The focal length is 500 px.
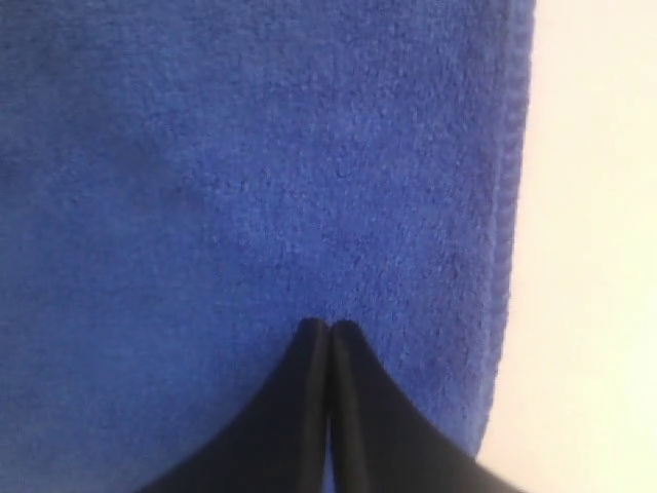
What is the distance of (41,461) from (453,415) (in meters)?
0.105

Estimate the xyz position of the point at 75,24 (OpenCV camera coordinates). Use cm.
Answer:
(-5.2, -4.2, 10.6)

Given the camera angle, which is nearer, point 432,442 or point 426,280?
point 432,442

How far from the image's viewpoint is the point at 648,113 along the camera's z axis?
0.387 feet

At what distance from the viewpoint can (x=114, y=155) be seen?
112 millimetres

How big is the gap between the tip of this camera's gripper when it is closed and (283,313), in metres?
0.015

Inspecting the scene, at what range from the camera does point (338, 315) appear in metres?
0.123

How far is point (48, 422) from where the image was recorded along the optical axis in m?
0.126

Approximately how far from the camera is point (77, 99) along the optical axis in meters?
0.109

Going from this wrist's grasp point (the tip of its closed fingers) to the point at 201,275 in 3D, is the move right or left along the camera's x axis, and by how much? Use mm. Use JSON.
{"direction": "left", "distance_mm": 29}

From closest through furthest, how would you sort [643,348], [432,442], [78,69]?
[432,442] → [78,69] → [643,348]

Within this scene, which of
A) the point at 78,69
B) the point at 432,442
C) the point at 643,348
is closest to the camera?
the point at 432,442

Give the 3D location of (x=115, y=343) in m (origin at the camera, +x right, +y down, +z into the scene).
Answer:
(-0.051, 0.028, 0.122)

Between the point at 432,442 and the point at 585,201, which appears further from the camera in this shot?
the point at 585,201

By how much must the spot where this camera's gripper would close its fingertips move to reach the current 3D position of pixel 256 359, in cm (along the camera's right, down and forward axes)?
(-1.7, 0.1, 0.4)

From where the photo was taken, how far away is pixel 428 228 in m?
0.120

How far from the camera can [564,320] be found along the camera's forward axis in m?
0.130

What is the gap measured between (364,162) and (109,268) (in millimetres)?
64

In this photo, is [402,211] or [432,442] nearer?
[432,442]

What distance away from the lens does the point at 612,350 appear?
5.20 inches

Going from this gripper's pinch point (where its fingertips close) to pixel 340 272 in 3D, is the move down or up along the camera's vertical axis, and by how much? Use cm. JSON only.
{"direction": "up", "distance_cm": 2.1}

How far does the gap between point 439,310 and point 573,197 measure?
0.042 metres

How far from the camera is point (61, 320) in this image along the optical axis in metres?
0.120

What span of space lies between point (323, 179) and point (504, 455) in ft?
0.298

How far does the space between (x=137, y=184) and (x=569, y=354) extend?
0.115 metres

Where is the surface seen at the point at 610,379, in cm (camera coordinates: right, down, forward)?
(7.4, 4.0, 13.4)

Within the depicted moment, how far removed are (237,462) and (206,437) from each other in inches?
2.86
